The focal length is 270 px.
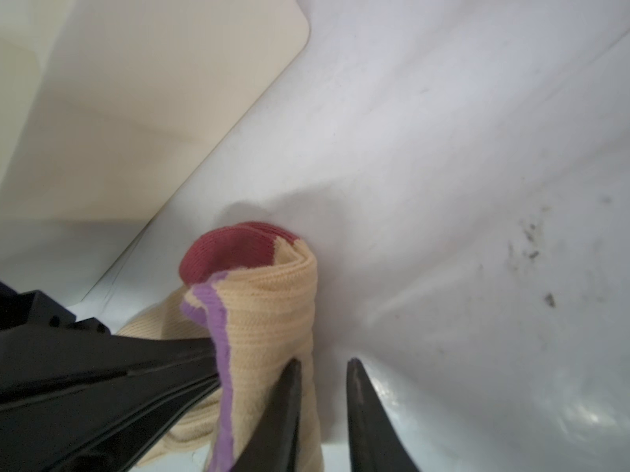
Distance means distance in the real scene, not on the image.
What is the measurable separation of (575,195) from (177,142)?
0.15 metres

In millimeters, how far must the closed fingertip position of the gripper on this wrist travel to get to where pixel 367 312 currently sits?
28

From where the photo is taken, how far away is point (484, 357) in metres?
0.09

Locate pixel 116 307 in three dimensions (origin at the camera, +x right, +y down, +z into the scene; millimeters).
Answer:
(-151, 50, 207)

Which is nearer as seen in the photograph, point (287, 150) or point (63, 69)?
point (63, 69)

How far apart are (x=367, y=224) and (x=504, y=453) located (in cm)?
8.2

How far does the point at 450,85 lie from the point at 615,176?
0.05m

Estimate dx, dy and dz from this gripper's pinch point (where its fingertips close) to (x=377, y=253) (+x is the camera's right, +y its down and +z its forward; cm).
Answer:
(2.3, -4.0, 0.5)

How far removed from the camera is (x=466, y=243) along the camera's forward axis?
86mm

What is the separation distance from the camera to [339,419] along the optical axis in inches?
4.57

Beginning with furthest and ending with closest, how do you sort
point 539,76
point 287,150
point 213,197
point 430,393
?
point 213,197, point 287,150, point 430,393, point 539,76

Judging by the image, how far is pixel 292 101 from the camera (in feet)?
0.37

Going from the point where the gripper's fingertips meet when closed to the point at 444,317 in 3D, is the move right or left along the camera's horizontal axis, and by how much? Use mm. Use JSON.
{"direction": "right", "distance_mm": 44}

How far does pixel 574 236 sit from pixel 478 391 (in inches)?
2.14

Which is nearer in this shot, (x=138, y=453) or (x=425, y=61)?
(x=425, y=61)

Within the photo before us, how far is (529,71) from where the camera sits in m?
0.07

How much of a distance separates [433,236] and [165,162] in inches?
5.03

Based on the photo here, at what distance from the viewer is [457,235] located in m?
0.09

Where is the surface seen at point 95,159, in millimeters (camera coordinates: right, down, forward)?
(-92, -30, 112)

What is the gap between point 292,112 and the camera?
114 millimetres

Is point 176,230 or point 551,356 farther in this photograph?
point 176,230

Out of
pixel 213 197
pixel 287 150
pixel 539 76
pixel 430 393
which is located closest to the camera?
pixel 539 76

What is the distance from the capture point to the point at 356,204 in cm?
10.3

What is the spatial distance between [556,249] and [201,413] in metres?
0.16

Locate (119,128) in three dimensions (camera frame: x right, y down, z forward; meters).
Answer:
(-0.077, -0.040, 0.104)

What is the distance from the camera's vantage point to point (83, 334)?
9.8 cm

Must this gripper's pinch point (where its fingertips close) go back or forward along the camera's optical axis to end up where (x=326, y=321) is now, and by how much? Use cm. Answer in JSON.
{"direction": "forward", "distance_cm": 1.9}
